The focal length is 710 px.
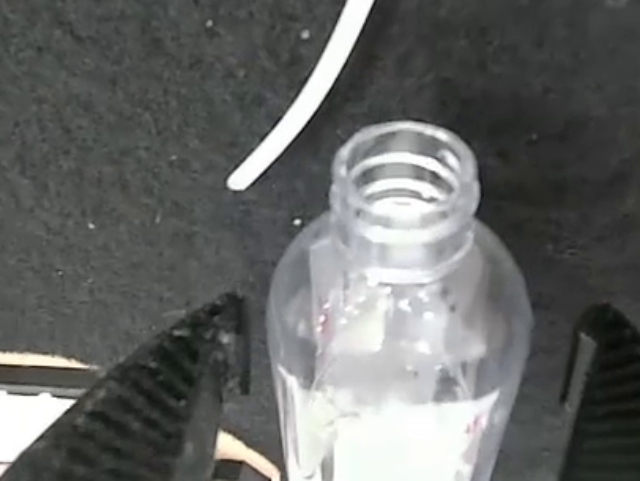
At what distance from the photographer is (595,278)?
130 mm

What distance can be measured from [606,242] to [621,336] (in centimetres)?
1.7

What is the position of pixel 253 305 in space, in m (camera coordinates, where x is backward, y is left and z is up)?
(-0.158, 0.015, -0.014)

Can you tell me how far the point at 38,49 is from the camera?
119mm

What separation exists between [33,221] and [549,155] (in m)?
0.106

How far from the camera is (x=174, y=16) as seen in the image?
10.9 cm

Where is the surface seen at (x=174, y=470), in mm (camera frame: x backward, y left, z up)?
(-93, 19, -30)

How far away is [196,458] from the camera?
0.103 m

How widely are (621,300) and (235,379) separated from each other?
2.80 inches

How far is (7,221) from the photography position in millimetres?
154

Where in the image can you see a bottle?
(394, 391)

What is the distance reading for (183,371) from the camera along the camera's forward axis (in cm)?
11.0

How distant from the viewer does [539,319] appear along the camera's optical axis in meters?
0.140

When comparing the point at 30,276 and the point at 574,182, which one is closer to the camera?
the point at 574,182

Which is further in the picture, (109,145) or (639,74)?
(109,145)

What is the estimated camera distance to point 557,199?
4.67 inches

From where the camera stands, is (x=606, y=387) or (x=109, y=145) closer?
(x=606, y=387)

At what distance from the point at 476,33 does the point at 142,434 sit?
7.2 centimetres
